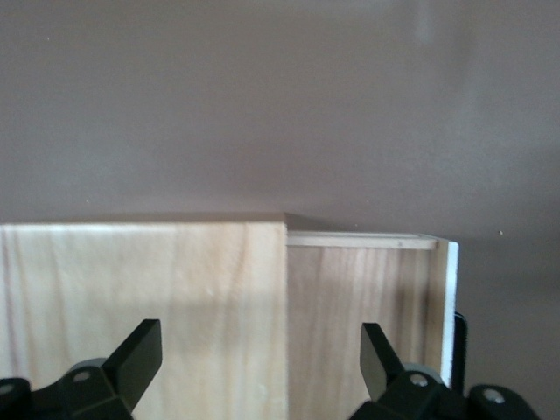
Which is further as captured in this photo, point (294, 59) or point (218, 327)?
point (294, 59)

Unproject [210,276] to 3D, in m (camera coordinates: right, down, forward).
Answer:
(-0.059, 0.051, 0.275)

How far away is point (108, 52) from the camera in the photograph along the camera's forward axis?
0.476m

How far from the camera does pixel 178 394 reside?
28.0cm

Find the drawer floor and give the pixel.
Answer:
(368, 298)

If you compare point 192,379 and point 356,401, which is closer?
point 192,379

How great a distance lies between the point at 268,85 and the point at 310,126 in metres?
0.083

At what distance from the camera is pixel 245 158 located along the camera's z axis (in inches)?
18.92

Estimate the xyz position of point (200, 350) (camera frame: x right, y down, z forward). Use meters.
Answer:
(-0.067, 0.112, 0.278)

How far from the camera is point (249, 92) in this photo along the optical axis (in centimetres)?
47.7

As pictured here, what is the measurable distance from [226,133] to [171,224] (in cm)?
23.8

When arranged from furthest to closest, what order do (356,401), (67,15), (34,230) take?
(67,15), (356,401), (34,230)

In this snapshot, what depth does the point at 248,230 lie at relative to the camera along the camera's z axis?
0.896 ft

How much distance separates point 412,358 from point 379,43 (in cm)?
41.8

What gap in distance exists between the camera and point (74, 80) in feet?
1.567

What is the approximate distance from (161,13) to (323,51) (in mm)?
234

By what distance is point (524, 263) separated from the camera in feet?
1.593

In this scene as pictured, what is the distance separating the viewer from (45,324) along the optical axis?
10.92 inches
